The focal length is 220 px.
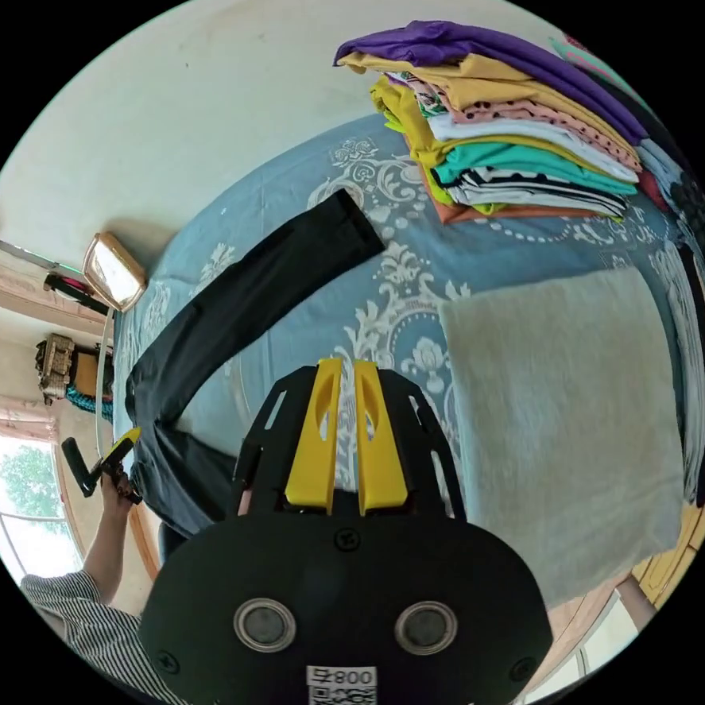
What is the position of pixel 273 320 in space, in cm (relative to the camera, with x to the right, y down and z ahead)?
(-9.8, -4.0, 26.9)

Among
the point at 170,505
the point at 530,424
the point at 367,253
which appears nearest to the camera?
the point at 530,424

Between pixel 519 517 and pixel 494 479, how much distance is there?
38 millimetres

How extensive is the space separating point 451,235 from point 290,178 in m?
0.316

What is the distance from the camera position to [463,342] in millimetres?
139

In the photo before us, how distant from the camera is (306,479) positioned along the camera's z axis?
0.061 metres

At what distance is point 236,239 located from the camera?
35.1 centimetres

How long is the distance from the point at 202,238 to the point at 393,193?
0.436m

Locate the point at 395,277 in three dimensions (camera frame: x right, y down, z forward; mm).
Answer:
(43, -76, 219)

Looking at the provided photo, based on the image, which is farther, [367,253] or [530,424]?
[367,253]

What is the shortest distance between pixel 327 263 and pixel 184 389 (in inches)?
12.49

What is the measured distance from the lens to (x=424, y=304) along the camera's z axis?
201mm

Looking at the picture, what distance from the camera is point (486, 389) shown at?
0.429ft

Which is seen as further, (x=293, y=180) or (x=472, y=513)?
(x=293, y=180)

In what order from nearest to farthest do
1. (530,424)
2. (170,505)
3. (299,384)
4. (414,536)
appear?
(414,536), (299,384), (530,424), (170,505)

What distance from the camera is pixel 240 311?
29.1 cm

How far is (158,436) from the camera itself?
1.070 feet

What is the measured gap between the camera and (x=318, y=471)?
2.48 inches

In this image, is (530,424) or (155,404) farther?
(155,404)

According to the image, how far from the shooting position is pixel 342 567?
0.116 feet

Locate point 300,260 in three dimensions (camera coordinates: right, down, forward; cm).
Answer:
(-6.6, -11.8, 27.1)

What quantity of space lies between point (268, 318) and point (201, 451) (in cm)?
23.5

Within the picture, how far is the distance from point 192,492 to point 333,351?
1.113ft
